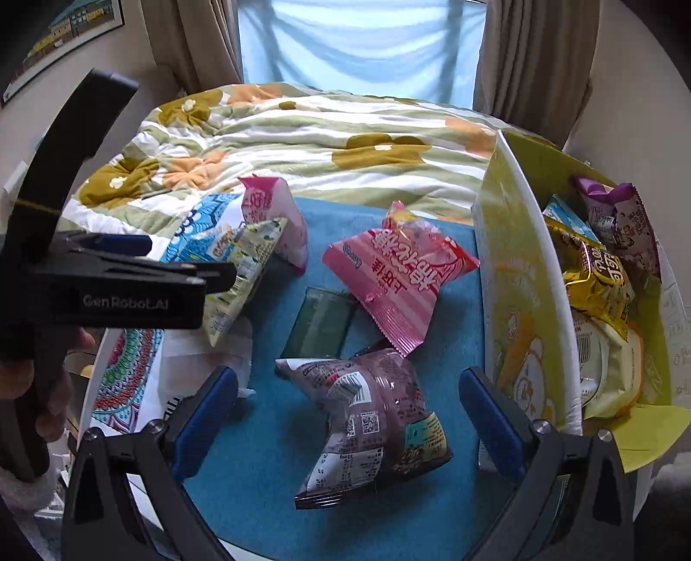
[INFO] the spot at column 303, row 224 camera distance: 0.26 m
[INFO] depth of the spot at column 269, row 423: 0.20 m
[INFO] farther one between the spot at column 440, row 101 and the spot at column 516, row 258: The spot at column 440, row 101
